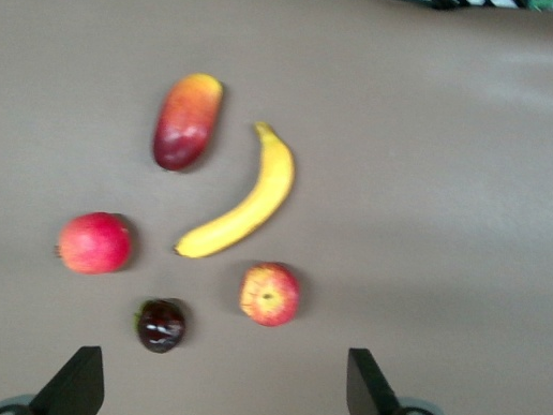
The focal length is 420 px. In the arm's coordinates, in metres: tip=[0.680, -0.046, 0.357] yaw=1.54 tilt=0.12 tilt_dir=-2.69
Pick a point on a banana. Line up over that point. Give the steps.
Banana: pixel (229, 228)
Going straight down, the gripper lands at: (257, 271)
Offset right in the picture ≈ -0.032 m
Offset up in the picture ≈ 0.048 m
Picture right, in the arm's axes = (cos(yaw), sin(yaw)) = (cos(1.54), sin(1.54)) = (0.031, 1.000)
Picture up, in the arm's axes = (-sin(yaw), cos(yaw)) = (-1.000, 0.031)
Move = offset right * picture right + offset up * picture up = -0.032 * (0.031, 1.000) + 0.048 * (-1.000, 0.031) = (-0.049, -0.031) m
Goal = tip + move = (0.680, -0.046) + (-0.049, -0.031) = (0.631, -0.077) m
Distance to move = sqrt((-0.049)^2 + (-0.031)^2) = 0.058 m
Already lined up (within 0.02 m)? 0.058 >= 0.02, so no
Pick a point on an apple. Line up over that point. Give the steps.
Apple: pixel (270, 288)
Going straight down, the gripper lands at: (257, 271)
Offset right in the picture ≈ 0.015 m
Offset up in the picture ≈ -0.019 m
Picture right, in the arm's axes = (cos(yaw), sin(yaw)) = (cos(1.54), sin(1.54)) = (0.031, 1.000)
Picture up, in the arm's axes = (-sin(yaw), cos(yaw)) = (-1.000, 0.031)
Move = offset right * picture right + offset up * picture up = 0.015 * (0.031, 1.000) + (-0.019) * (-1.000, 0.031) = (0.019, 0.014) m
Goal = tip + move = (0.680, -0.046) + (0.019, 0.014) = (0.699, -0.032) m
Distance to move = sqrt(0.019^2 + 0.014^2) = 0.024 m
Already lined up (within 0.02 m)? 0.024 >= 0.02, so no
